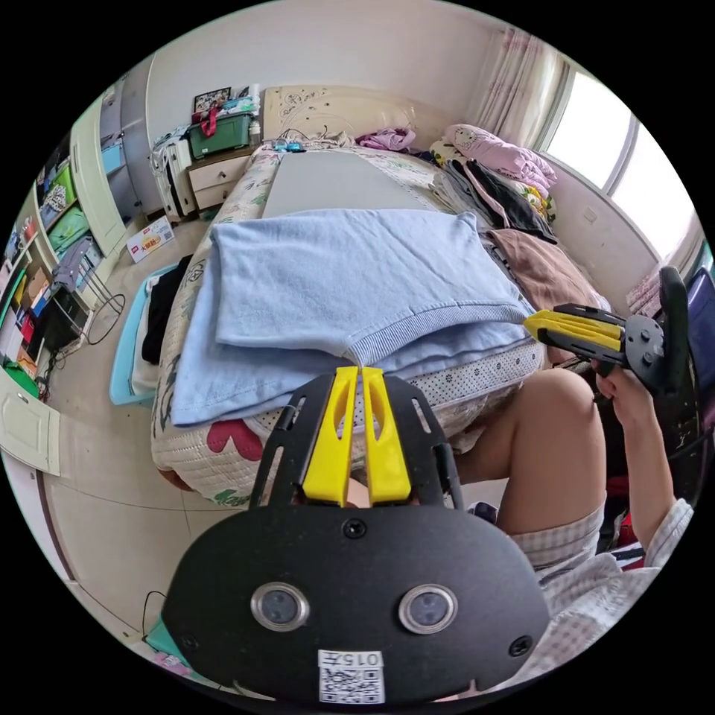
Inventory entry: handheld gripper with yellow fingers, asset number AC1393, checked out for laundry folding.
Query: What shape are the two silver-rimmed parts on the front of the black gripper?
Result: The two silver-rimmed parts are round.
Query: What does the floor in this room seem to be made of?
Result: The floor seems to be made of pale, glossy tiles.
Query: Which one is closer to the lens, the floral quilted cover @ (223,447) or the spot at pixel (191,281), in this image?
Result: floral quilted cover @ (223,447)
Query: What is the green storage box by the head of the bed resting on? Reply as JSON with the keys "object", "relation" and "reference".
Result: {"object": "green storage box", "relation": "on", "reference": "bedside cabinet"}
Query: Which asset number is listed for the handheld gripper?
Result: The handheld gripper's asset number is AC1393.
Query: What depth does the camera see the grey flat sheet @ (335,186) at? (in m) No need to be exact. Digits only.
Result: 0.55
